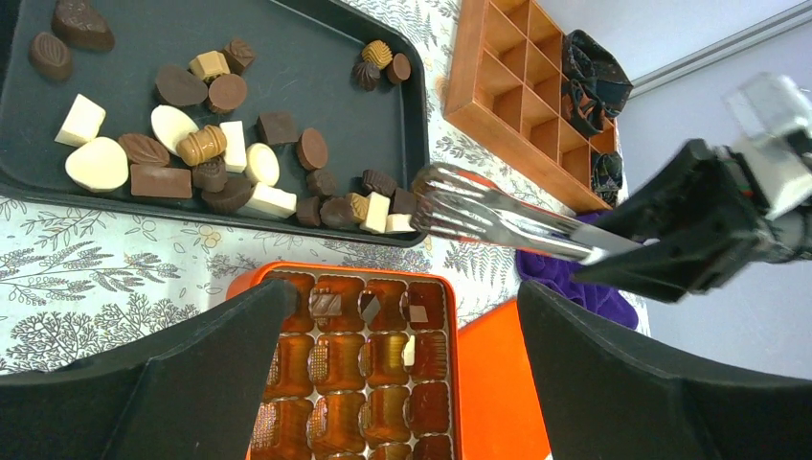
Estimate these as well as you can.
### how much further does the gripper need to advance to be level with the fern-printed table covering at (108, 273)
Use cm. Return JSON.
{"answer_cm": 6.7}

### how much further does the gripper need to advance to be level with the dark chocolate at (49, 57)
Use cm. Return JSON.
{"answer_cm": 16.7}

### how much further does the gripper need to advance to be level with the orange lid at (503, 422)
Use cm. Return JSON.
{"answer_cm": 5.1}

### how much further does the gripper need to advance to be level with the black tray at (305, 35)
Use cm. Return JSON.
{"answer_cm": 32.1}

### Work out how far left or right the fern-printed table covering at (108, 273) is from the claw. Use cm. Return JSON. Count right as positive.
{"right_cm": -19.1}

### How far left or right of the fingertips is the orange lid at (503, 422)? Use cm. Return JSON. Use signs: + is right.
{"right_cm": 10.7}

